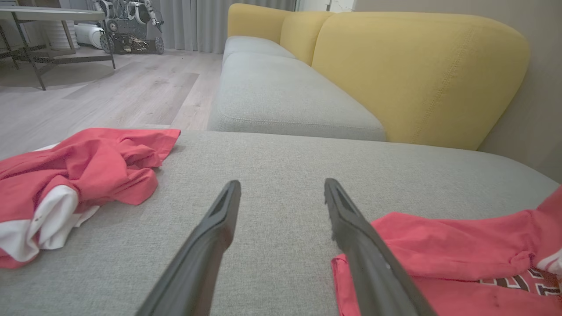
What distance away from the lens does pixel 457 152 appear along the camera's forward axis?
521 mm

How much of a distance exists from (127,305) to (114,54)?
10.688 ft

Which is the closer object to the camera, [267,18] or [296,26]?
[296,26]

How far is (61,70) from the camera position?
1.733 metres

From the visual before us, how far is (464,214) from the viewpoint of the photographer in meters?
0.296

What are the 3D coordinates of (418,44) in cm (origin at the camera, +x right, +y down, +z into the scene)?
(42.1, -38.1, 64.7)

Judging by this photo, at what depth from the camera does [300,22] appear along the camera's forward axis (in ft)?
5.910

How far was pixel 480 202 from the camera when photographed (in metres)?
0.327

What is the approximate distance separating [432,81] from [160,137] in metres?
0.704

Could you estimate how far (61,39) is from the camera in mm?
2191

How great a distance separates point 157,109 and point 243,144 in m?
1.243

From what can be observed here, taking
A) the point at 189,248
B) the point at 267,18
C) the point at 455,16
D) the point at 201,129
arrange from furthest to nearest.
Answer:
1. the point at 267,18
2. the point at 201,129
3. the point at 455,16
4. the point at 189,248

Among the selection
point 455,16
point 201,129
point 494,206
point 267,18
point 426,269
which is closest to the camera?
point 426,269

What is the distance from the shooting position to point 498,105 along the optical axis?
62.4cm

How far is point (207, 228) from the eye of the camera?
0.075m

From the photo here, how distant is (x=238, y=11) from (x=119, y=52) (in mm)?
1511

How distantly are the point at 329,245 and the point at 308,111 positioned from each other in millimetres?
496

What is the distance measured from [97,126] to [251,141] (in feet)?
3.744

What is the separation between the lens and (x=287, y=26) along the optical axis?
222.3cm

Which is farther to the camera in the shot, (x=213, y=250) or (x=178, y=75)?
(x=178, y=75)

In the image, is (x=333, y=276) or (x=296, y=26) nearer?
(x=333, y=276)

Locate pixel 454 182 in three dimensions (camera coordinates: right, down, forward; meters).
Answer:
(0.299, 0.027, 0.363)

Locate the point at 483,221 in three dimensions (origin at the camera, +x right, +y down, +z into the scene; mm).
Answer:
(261, 71, 267)
